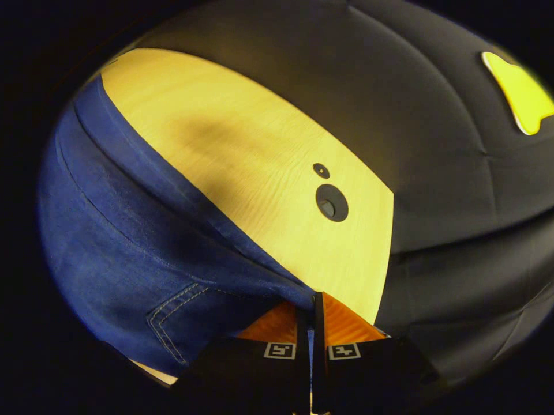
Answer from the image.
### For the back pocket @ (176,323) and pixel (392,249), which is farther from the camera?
pixel (392,249)

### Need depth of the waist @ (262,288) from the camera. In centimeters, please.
11.7 centimeters

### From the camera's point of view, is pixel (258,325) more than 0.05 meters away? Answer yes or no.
yes

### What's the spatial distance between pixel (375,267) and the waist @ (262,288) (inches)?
6.1 inches

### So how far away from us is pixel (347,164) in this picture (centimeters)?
24.4 centimeters

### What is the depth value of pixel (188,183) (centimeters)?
12.8 centimeters

